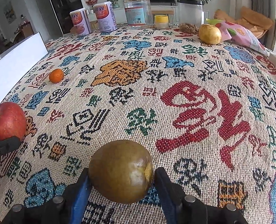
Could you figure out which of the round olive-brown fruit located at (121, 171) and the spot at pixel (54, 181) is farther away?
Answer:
The spot at pixel (54, 181)
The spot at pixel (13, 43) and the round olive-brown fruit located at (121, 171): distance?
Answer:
Approximately 456.3cm
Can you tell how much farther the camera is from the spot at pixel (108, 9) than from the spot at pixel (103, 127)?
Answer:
Approximately 24.5cm
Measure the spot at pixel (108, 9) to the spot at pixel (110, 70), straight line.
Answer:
Approximately 32.5cm
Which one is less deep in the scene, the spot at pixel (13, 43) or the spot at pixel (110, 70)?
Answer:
The spot at pixel (110, 70)
